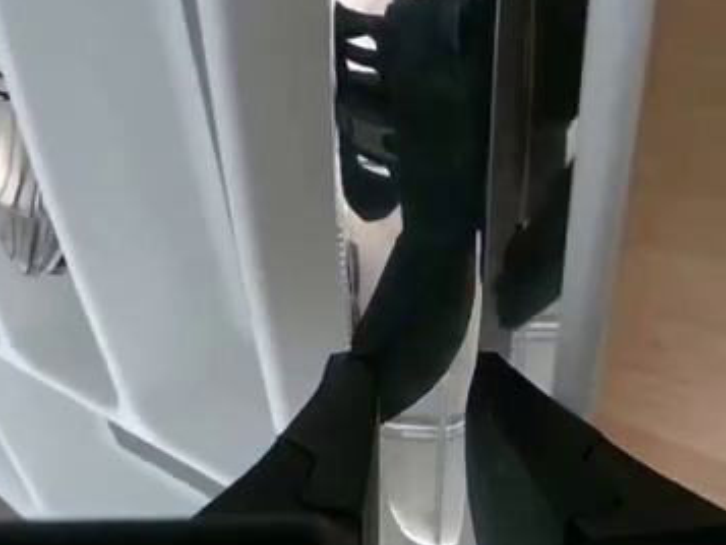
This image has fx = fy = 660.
Relative to the camera, the point at (682, 147) sits at a depth of 103 millimetres.
The point at (21, 474) is at a depth of 302 millimetres.
Measured point to point, the point at (383, 356) and the point at (692, 149) are 58 millimetres apart.
By my estimate, the point at (210, 440) is 187 millimetres from the camera.
